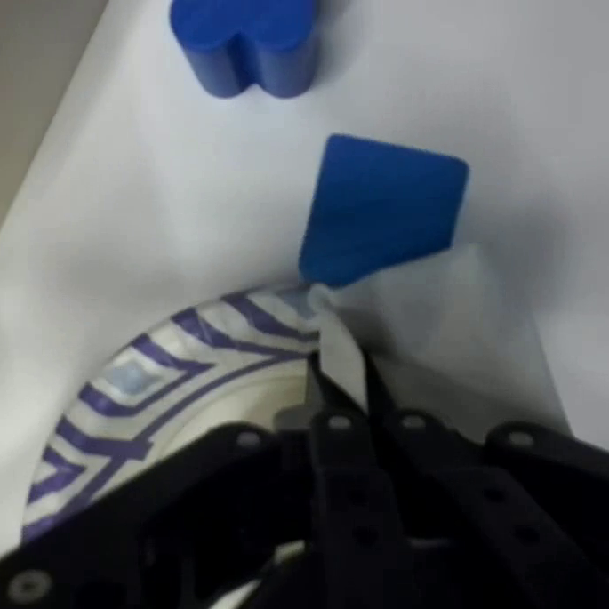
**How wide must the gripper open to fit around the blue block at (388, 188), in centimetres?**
~3.2 centimetres

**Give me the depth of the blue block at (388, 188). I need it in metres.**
~0.140 metres

